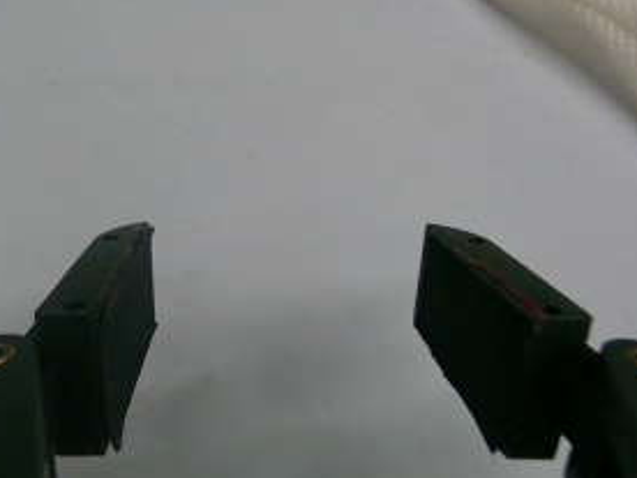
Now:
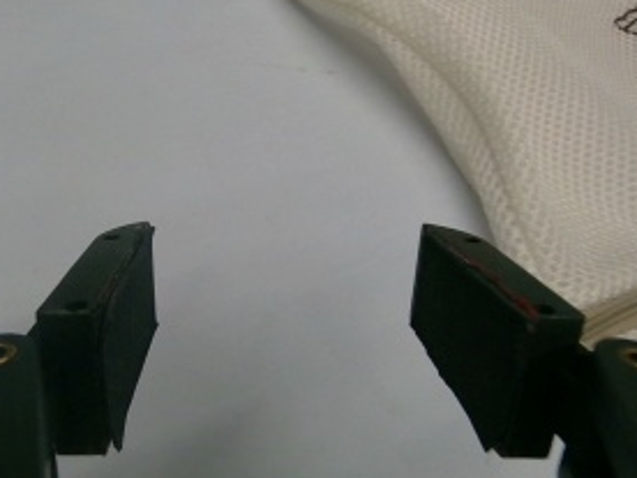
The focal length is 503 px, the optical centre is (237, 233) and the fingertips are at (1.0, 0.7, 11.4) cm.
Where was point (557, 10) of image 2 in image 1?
out of view
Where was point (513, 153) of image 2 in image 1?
out of view
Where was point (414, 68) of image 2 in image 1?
[627, 47]
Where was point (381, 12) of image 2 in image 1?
out of view
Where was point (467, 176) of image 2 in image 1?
out of view
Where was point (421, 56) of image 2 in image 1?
[635, 36]
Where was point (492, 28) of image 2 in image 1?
out of view
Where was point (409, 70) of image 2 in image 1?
[622, 49]
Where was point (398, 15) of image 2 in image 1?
out of view
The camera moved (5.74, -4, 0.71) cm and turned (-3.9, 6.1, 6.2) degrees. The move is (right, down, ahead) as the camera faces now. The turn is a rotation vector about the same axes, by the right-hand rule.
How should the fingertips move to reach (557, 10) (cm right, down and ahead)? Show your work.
Same point in image 1: out of view, so can't triangulate
Depth ≈ 27.2 cm
Right of the camera ≈ 17.5 cm
Down from the camera ≈ -12.2 cm
Offset = (right, down, depth) − fingertips = (17.5, -12.2, 27.2) − (1.0, 0.7, 11.4) = (16.5, -12.9, 15.8) cm
Would the fingertips close on that exact spot? no
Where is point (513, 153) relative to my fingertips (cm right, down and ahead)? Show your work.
Same point in image 1: out of view, so can't triangulate
Depth ≈ 20.4 cm
Right of the camera = (x − centre x) × depth ÷ focal length = (513 − 237) × 20.4 ÷ 503 = 11.2 cm
Down from the camera = (y − centre y) × depth ÷ focal length = (153 − 233) × 20.4 ÷ 503 = -3.2 cm
Offset = (right, down, depth) − fingertips = (11.2, -3.2, 20.4) − (1.0, 0.7, 11.4) = (10.2, -3.9, 9.0) cm
Would the fingertips close on that exact spot? no
